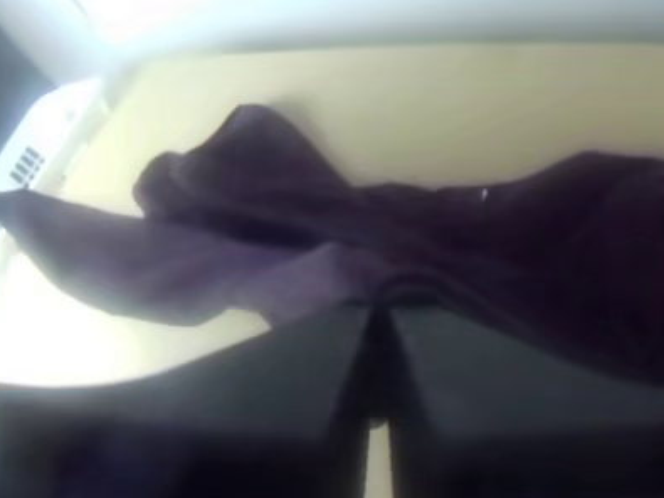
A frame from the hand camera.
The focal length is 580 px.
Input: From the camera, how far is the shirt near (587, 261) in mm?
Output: 340
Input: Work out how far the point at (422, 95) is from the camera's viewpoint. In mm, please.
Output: 524
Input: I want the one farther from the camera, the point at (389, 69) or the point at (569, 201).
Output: point at (389, 69)
